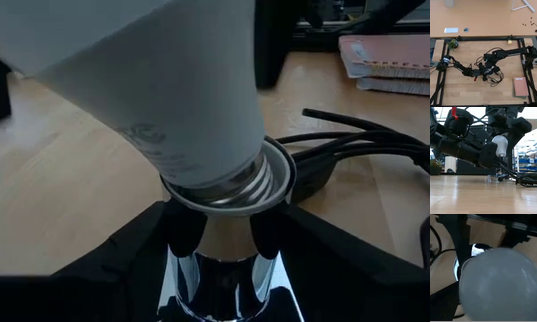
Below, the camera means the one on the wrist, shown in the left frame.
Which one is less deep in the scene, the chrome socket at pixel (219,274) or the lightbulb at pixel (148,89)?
Pretty sure it's the lightbulb.

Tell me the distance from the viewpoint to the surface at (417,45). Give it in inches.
The depth is 13.2 inches.

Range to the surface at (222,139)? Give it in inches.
2.7 inches, roughly.

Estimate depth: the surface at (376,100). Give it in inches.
Estimated at 11.5 inches.

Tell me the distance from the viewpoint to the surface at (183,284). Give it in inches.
It's roughly 4.2 inches from the lens.

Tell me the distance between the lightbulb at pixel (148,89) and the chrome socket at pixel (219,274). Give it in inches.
Roughly 2.7 inches in a straight line.

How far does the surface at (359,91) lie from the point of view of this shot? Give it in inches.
Maybe 12.2 inches.

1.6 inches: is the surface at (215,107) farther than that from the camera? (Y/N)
Y

